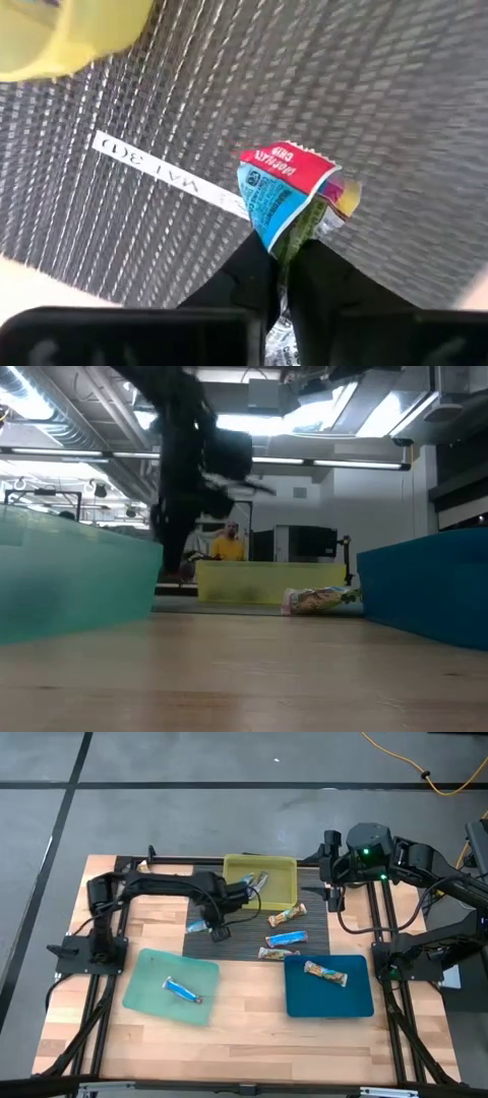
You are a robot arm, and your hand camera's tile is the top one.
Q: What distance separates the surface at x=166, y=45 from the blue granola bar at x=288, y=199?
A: About 8.5 cm apart.
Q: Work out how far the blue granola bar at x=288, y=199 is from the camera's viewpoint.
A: 8.9 cm.
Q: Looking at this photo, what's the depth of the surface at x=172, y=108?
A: Its depth is about 13.9 cm.
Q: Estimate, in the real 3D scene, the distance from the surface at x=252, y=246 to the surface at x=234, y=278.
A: Around 1.8 cm, point to point.
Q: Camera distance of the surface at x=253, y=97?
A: Somewhere near 13.7 cm.
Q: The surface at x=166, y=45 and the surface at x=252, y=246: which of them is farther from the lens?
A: the surface at x=166, y=45
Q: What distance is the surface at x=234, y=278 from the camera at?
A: Its depth is about 6.9 cm.
